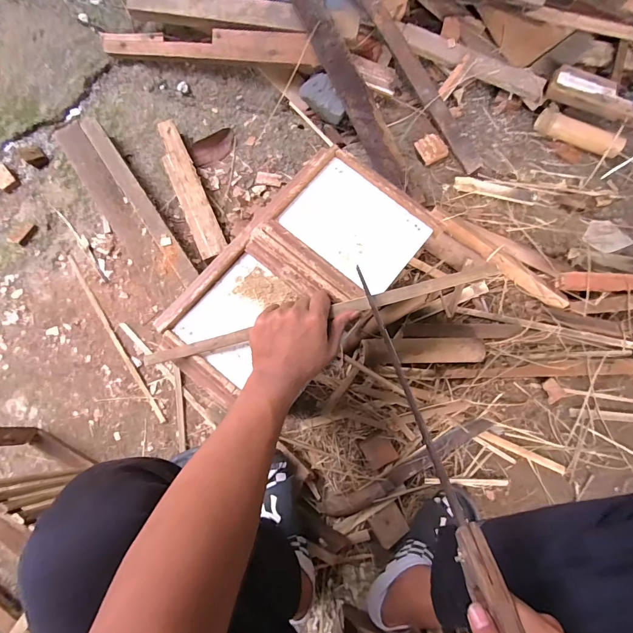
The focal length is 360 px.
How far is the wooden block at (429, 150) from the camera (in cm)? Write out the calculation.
Edge pixels: (425, 135), (440, 161)
Real size ≈ 6.8 cm
Apparent size = √((440 − 425)² + (161 − 135)²) = 30 px
Distance = focal length × real size / apparent size = 360 × 6.8 / 30 = 81.6 cm
